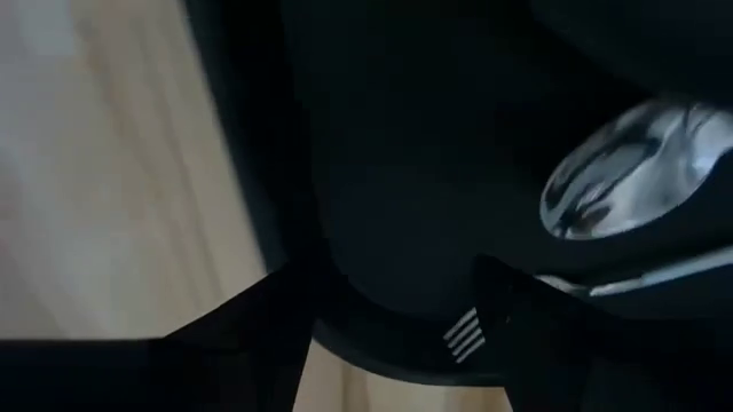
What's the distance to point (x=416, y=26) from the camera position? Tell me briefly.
Roughly 109 mm from the viewpoint.
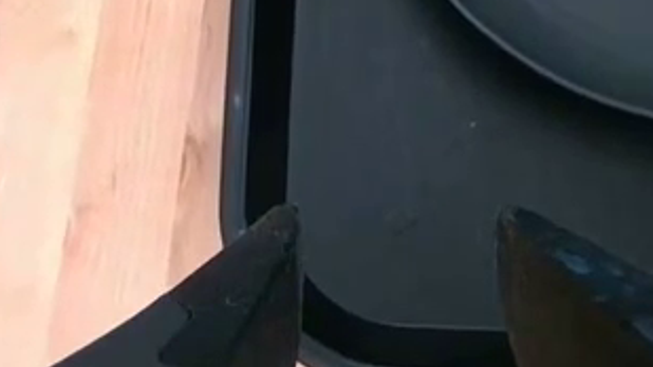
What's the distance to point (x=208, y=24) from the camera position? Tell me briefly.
Roughly 285 mm from the viewpoint.
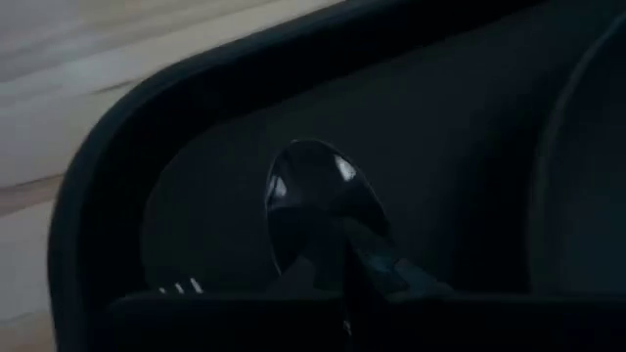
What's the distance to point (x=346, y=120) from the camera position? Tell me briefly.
Roughly 145 mm from the viewpoint.
